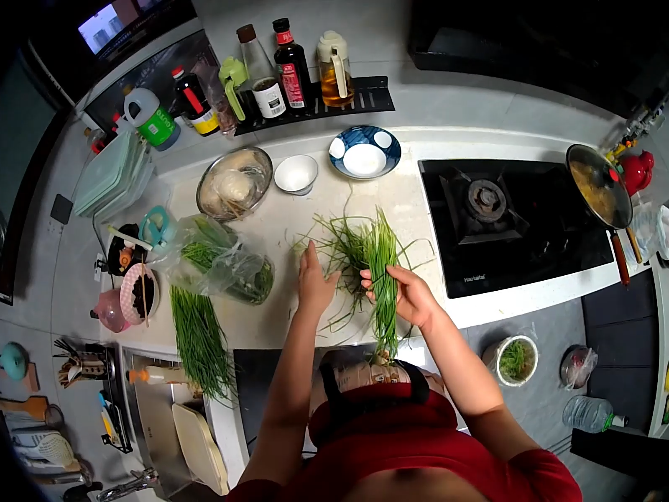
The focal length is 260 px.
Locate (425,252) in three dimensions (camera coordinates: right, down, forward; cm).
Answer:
(24.2, 0.4, 65.8)

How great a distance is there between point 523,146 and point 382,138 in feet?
1.671

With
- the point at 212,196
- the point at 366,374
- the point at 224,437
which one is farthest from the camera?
the point at 212,196

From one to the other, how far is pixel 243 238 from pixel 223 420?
51.7cm

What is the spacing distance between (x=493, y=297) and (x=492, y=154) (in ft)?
1.584

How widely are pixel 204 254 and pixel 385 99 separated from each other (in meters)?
0.623

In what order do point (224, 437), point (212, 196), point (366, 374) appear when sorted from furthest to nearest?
point (212, 196)
point (224, 437)
point (366, 374)

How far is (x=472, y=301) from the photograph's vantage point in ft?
1.952

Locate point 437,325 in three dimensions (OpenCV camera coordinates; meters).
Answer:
(0.165, 0.121, 0.380)

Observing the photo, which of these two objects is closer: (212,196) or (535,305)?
(535,305)

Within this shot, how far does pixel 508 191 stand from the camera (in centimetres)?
66.7

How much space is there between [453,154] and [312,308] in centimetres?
66.1

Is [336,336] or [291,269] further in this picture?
[291,269]

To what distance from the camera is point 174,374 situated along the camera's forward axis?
65.9 cm

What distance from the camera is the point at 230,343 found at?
2.142ft

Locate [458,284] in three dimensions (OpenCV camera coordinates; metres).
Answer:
(0.322, 0.088, 0.612)

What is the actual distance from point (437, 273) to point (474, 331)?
36.20 inches

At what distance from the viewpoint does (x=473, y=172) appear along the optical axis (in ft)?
2.354

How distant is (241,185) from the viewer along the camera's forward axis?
75.0 cm

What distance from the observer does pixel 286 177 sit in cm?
72.7

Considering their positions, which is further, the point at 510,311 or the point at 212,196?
the point at 212,196

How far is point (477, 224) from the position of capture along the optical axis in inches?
25.47

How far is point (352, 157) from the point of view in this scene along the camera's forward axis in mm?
803
